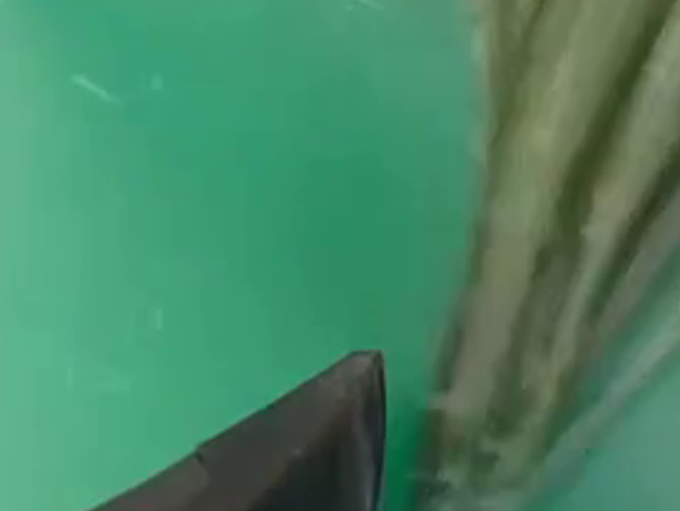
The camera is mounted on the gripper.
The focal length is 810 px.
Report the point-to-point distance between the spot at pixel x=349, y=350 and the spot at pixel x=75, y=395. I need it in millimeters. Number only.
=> 39
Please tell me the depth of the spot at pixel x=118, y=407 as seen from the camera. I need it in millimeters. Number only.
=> 117
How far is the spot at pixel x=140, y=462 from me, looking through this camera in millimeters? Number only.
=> 112
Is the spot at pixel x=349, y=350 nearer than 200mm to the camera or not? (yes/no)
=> Yes
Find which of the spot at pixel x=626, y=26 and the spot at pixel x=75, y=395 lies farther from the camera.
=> spot at pixel x=75, y=395
